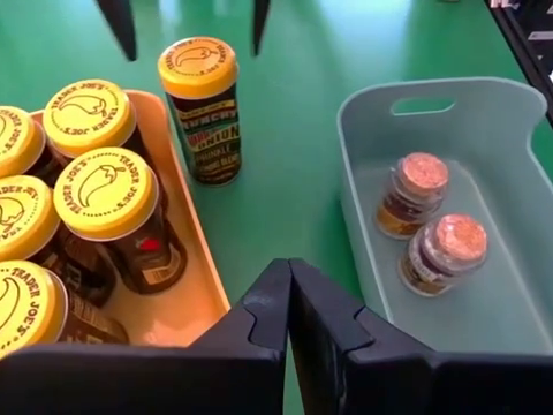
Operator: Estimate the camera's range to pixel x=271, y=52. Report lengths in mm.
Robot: Somewhere near 396 mm.
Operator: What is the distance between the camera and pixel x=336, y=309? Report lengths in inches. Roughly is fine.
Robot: Estimated at 3 in.
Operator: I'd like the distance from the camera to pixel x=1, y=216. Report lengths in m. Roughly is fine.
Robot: It's roughly 0.17 m from the lens.
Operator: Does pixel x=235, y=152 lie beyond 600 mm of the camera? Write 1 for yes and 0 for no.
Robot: 0
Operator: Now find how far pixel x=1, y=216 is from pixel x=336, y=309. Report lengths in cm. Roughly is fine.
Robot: roughly 17 cm
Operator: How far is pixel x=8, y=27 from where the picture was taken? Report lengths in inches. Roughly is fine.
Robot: It's about 16 in away.
